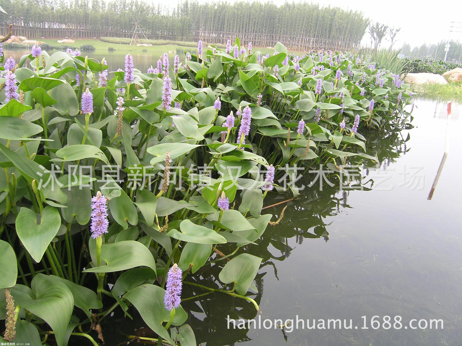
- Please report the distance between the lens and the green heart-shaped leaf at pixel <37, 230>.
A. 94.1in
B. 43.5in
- B. 43.5in
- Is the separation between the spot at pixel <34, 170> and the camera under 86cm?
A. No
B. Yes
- A. No
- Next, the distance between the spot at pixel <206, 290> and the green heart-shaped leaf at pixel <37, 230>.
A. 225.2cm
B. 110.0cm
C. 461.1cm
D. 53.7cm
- D. 53.7cm
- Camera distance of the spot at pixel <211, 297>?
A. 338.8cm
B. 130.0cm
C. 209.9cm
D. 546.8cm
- B. 130.0cm
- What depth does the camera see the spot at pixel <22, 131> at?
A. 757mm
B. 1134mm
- B. 1134mm
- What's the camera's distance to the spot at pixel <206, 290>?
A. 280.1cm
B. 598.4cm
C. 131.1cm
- C. 131.1cm
